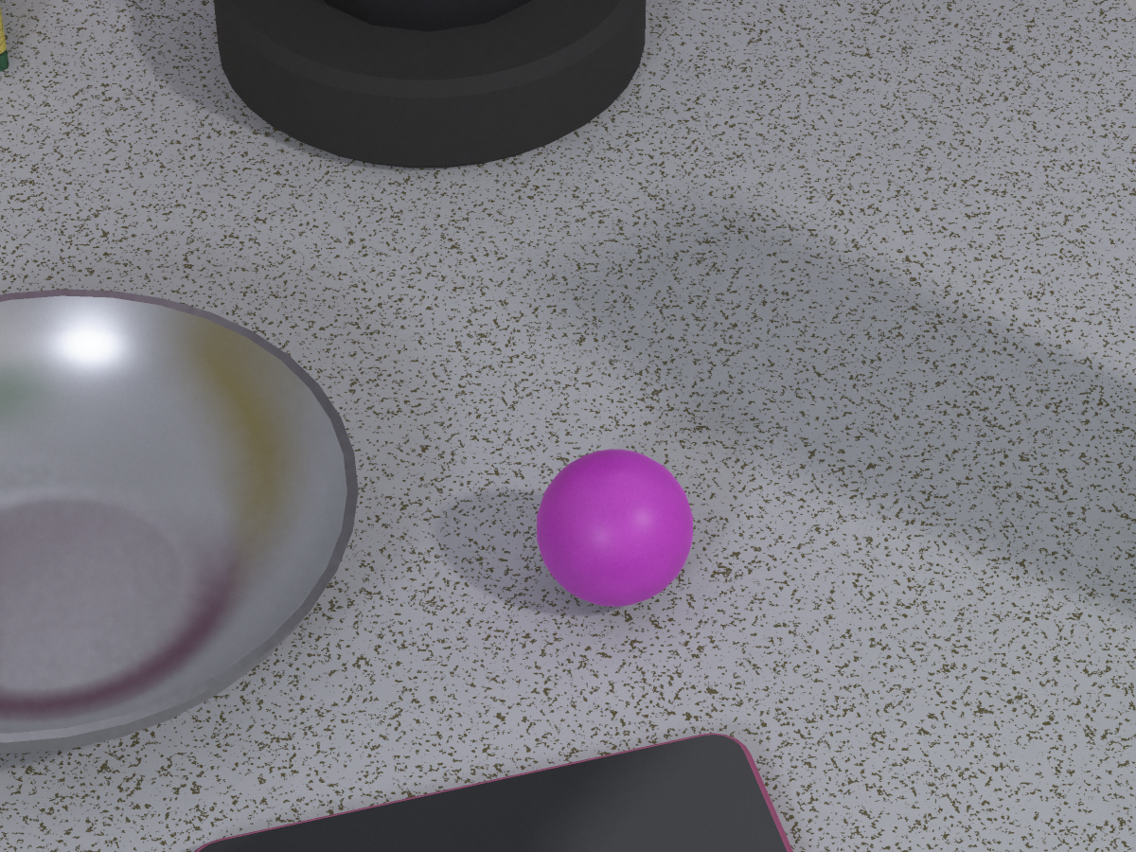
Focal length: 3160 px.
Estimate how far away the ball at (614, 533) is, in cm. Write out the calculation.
Real span: about 4.2 cm
Opposite edges: (614, 450), (614, 606)
Apparent span = 606 - 450 = 156 px
Distance = focal length * real span / apparent span = 3160 * 4.2 / 156 = 85.1 cm
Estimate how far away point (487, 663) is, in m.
0.854
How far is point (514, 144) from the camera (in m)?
1.006
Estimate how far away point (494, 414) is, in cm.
92.6
